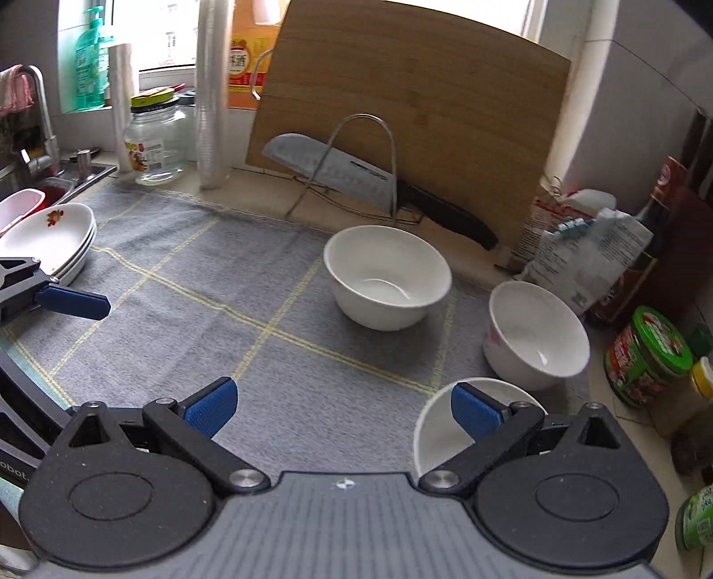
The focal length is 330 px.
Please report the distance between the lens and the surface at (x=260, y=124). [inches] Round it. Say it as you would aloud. fifteen inches
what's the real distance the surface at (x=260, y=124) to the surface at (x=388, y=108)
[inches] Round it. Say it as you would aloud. six inches
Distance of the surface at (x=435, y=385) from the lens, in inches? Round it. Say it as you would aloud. ten inches
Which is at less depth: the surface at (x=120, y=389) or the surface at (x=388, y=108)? the surface at (x=120, y=389)
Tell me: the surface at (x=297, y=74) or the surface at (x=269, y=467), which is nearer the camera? the surface at (x=269, y=467)
